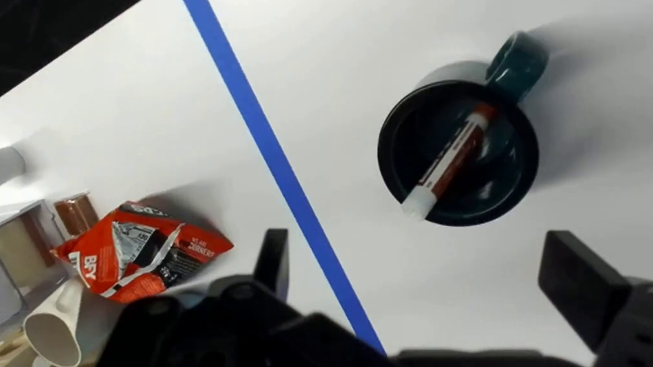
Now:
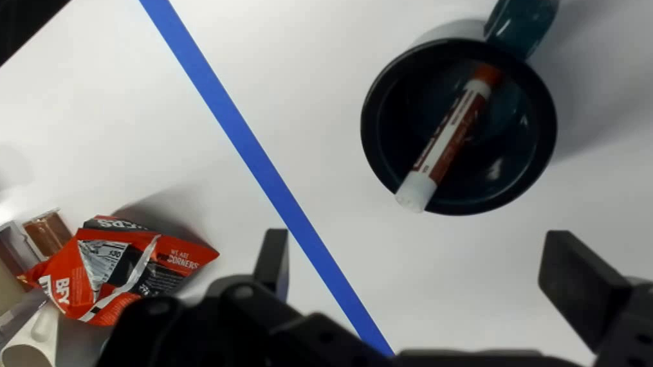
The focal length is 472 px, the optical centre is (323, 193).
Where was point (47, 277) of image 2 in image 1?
[77, 254]
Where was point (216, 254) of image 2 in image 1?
[231, 246]
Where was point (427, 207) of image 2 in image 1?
[427, 217]
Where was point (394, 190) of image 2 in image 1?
[401, 201]
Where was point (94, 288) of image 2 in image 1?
[121, 266]
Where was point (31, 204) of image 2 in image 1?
[63, 185]
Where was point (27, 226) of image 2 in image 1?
[58, 205]
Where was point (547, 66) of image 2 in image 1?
[536, 107]
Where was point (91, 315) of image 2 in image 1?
[113, 291]
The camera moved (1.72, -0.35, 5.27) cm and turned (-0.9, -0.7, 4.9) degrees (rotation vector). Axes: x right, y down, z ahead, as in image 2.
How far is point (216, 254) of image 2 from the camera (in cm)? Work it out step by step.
Same point in image 1: (231, 246)
Lens distortion: small
Corrected for the turn = (231, 246) rotated by (0.9, 0.7, -4.9) degrees = (242, 246)
Parallax in x = 242 − 216 = 26 px
Pixels from centre = 242 − 323 = -81 px
Depth = (focal length × move right − pixels from centre × move ahead) / parallax = (472 × 1.72 − (-81) × 5.27) / 26 = (811.84 − (-426.87)) / 26 = 1238.71 / 26 = 47.6 cm
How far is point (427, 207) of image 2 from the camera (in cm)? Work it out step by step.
Same point in image 1: (427, 217)
Lens distortion: small
Corrected for the turn = (427, 217) rotated by (0.9, 0.7, -4.9) degrees = (434, 200)
Parallax in x = 434 − 427 = 7 px, too small to triangulate
Depth by eye ≈ 28.5 cm
